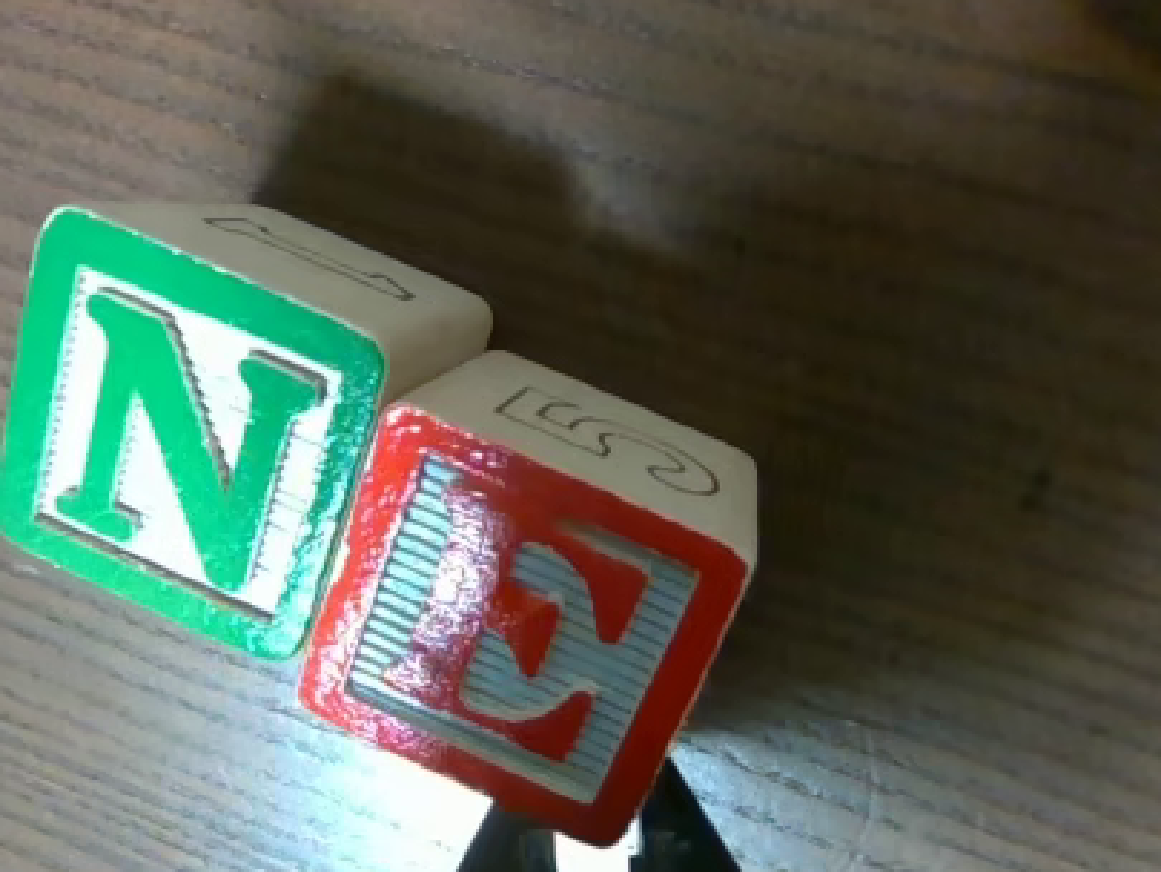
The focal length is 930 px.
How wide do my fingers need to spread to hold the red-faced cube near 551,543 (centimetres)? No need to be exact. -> 3 cm
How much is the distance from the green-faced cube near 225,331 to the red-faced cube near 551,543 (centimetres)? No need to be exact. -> 3 cm
